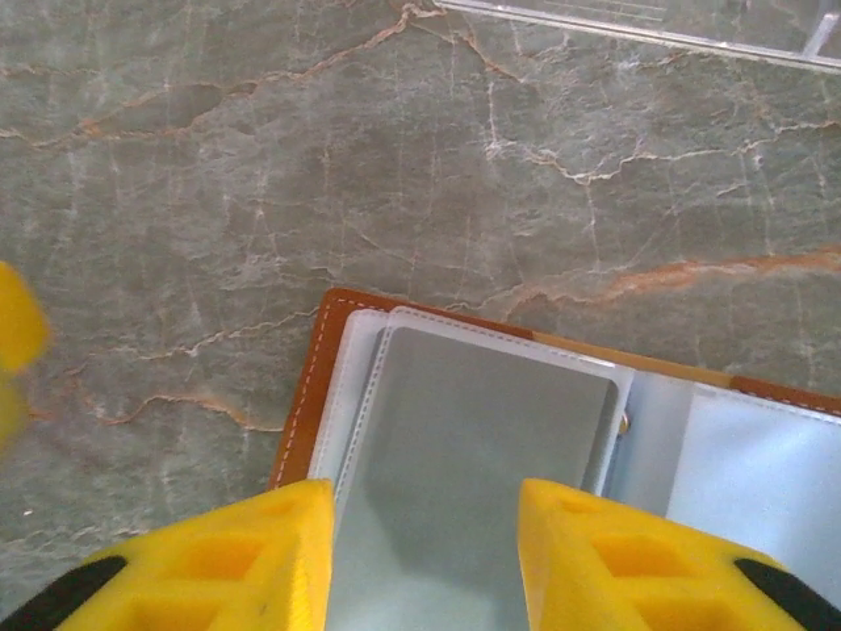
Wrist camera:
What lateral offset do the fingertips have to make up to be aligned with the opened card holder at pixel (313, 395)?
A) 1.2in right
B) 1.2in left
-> B
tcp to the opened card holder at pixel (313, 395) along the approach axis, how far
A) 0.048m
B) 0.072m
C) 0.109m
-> A
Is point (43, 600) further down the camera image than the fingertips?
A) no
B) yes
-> B
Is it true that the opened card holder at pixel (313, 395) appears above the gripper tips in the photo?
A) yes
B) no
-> A
